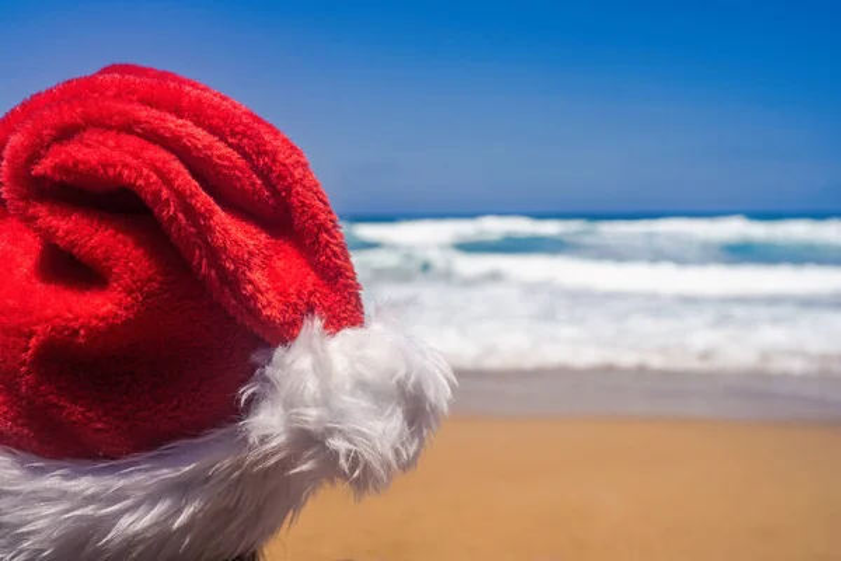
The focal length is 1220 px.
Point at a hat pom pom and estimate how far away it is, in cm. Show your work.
Pixel: (346, 403)
Edge pixels: (243, 425), (453, 380)
Size in the image = √((453 - 243)² + (425 - 380)²) = 215 px
Physical size ≈ 9.0 cm
Distance from the camera = focal length · physical size / size in the image = 1220 · 9.0 / 215 = 51.1 cm
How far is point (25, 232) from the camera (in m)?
0.53
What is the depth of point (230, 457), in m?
0.52
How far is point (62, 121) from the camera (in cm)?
50.8
